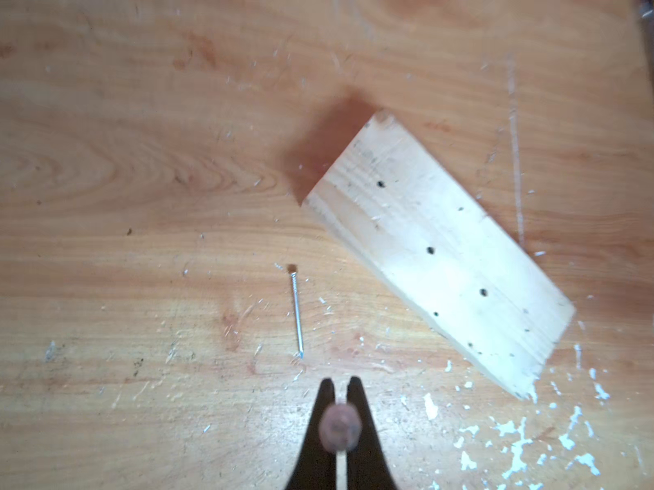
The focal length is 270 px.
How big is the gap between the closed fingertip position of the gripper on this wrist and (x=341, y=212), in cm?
10.1

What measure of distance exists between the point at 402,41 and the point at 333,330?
8.95 inches

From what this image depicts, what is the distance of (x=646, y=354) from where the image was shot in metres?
0.258

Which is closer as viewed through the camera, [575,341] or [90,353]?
[90,353]

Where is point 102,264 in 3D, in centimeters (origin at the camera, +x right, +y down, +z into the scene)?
(-14.4, 1.2, 18.7)

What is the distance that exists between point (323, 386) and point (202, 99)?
0.195m

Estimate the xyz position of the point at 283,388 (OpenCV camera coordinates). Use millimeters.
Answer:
(-30, 97, 204)

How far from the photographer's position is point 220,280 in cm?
19.8

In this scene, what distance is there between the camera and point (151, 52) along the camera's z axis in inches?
7.57

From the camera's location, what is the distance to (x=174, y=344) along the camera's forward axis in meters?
0.193

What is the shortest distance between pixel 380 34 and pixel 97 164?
0.227m

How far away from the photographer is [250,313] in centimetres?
20.1

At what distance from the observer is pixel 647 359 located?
259 mm

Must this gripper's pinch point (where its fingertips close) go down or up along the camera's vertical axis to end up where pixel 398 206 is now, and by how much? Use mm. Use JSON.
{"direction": "up", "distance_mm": 72}

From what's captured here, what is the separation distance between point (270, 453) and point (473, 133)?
287mm

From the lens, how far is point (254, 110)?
0.664 feet

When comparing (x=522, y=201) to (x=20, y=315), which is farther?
(x=522, y=201)

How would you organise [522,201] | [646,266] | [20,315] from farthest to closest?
[646,266], [522,201], [20,315]

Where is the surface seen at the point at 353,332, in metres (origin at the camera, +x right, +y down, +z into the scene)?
(0.021, 0.063, 0.212)

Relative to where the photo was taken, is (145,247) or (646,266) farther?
(646,266)

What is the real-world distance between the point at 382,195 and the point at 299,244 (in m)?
0.071

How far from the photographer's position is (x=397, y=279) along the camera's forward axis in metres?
0.176

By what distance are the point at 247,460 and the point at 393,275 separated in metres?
0.159

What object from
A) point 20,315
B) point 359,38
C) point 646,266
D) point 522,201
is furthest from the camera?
point 646,266

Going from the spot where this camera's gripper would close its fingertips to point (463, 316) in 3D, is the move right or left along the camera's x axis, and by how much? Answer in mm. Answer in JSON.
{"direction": "right", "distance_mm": 88}

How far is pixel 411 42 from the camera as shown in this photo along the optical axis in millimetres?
223

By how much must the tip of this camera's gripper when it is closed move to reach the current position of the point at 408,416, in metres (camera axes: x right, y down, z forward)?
(0.059, 0.079, 0.122)
